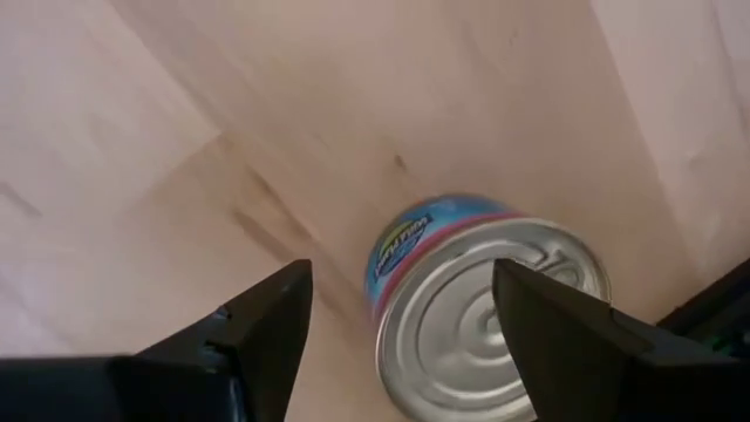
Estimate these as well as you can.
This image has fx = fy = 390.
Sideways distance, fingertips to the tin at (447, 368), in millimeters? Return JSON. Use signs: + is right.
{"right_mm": 14}
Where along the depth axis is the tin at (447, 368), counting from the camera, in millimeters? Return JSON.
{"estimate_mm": 132}
